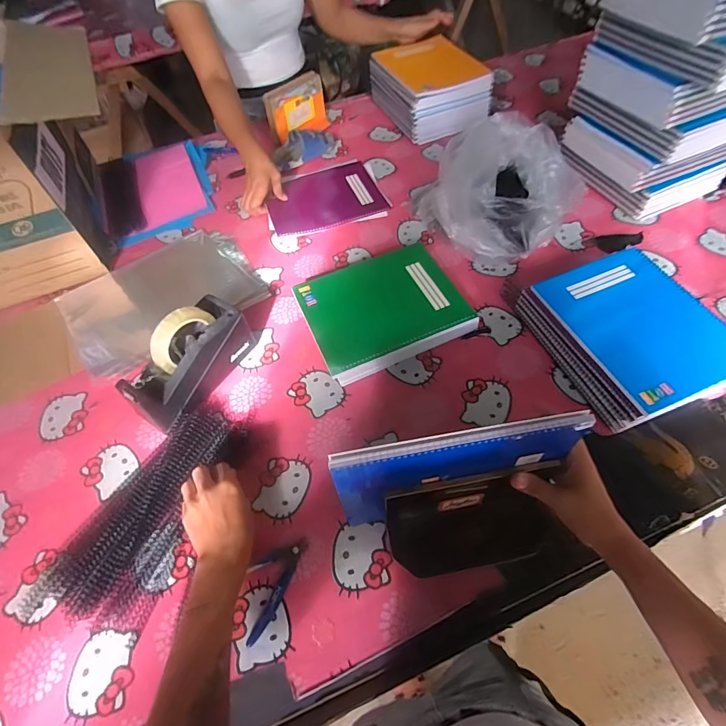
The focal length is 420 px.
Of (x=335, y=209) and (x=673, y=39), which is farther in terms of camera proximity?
(x=335, y=209)

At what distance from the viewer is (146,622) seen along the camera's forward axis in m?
0.505

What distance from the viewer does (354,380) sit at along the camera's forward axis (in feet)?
2.206

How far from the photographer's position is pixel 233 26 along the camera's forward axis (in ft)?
3.233

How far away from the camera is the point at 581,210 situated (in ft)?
3.049

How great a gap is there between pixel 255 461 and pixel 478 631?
14.54 inches

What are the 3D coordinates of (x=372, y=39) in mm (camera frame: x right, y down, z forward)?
(27, -894, 1157)

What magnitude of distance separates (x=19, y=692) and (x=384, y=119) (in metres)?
1.280

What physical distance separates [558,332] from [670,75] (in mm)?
448

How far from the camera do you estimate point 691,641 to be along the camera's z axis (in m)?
0.369

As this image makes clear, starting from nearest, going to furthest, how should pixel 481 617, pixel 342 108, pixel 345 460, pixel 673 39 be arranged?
pixel 345 460, pixel 481 617, pixel 673 39, pixel 342 108

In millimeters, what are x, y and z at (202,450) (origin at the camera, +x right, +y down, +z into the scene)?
(-232, 126, 605)

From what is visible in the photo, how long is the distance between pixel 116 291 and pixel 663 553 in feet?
5.500

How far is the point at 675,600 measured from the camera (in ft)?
1.269

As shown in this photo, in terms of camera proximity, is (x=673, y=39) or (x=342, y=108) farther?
(x=342, y=108)

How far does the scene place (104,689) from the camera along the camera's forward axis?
47.2 cm

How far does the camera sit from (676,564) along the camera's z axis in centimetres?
129.2

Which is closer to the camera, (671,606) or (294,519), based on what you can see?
(671,606)

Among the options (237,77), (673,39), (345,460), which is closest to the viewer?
(345,460)

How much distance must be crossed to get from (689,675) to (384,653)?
0.947ft

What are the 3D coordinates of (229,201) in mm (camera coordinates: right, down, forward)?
(-306, -370, 964)

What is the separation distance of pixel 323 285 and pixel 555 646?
1.234 metres

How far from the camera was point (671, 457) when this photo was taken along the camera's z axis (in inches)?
22.70
